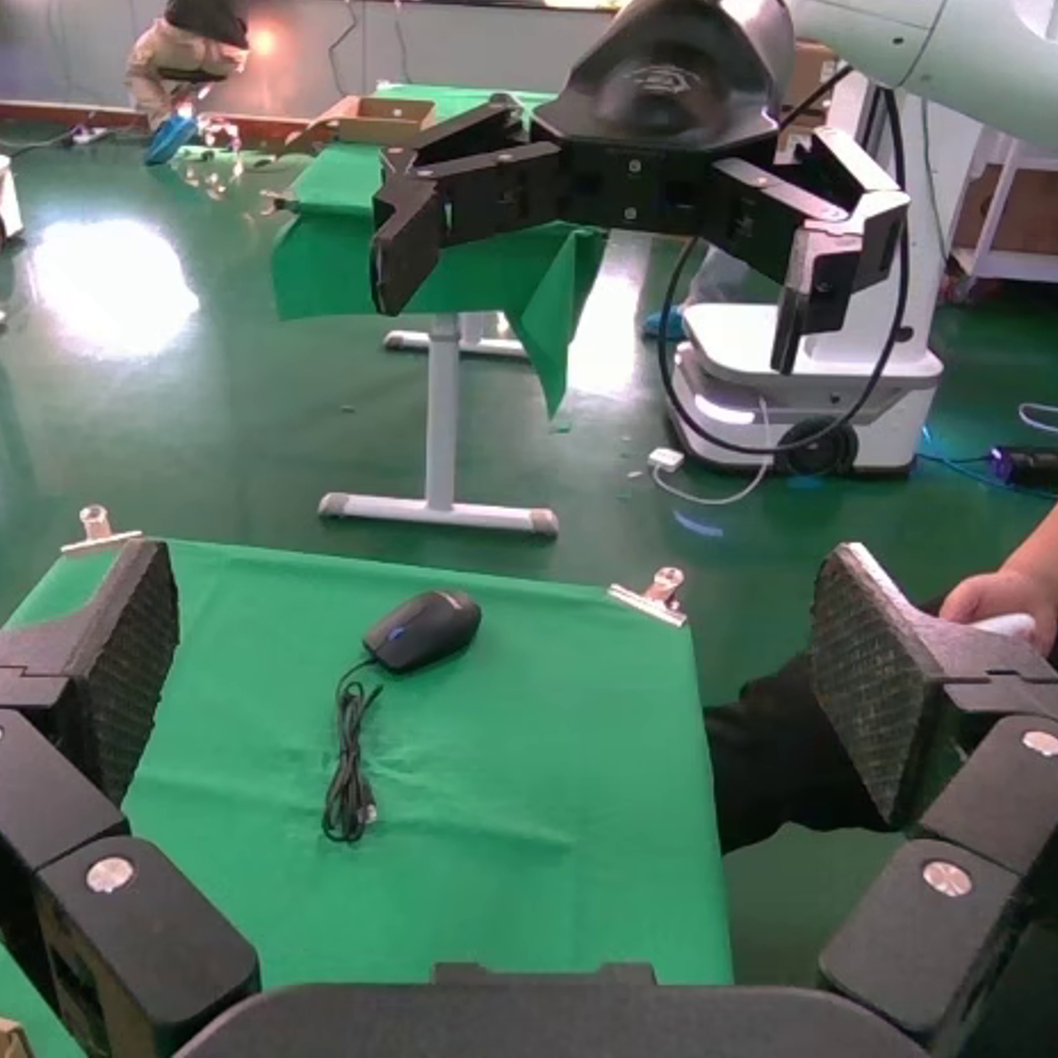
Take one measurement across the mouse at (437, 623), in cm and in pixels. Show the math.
True span ≈ 10.8 cm
Opposite edges: (369, 658), (475, 605)
Span in the image = √((475 - 369)² + (658 - 605)²) = 119 px
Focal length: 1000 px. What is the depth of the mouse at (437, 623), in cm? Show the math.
Depth = focal length × true span / span in the image = 1000 × 10.8 / 119 = 90.8 cm
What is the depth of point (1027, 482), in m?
2.215
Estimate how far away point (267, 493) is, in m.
2.140
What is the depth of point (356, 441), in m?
2.332
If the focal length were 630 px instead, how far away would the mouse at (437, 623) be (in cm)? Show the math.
Depth = focal length × true span / span in the image = 630 × 10.8 / 119 = 57.2 cm
